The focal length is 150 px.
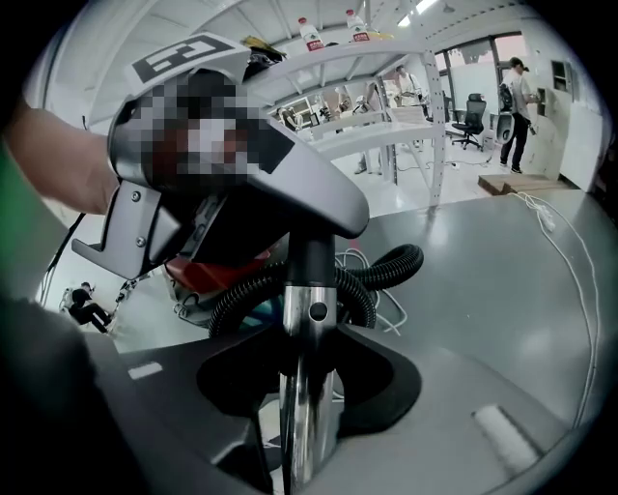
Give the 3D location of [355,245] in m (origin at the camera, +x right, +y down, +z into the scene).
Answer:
(0.194, -0.024, 0.601)

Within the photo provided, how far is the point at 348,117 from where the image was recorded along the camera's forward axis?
82.7 cm

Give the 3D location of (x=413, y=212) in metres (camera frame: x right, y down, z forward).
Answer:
(0.501, -0.186, 0.607)

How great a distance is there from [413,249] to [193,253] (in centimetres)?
31.6

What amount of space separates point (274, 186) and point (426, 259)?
56.8cm

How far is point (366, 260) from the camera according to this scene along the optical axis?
0.53 meters

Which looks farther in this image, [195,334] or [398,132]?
[195,334]

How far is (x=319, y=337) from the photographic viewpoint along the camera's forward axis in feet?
0.23

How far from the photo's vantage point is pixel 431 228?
20.03 inches

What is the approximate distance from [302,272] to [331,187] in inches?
2.12

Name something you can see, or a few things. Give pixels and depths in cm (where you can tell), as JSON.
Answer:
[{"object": "black ribbed hose", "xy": [380, 267], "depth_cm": 20.4}, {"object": "chrome wand", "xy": [312, 377]}, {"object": "round button", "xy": [312, 311], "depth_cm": 7.0}]

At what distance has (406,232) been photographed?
547mm

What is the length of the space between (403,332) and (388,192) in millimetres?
976

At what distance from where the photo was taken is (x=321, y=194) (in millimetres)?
83

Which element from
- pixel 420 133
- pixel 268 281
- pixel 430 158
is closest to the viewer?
pixel 268 281

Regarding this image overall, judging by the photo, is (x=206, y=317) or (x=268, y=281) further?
(x=206, y=317)

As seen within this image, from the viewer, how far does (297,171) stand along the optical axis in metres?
0.07

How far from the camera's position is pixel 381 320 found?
36.4cm
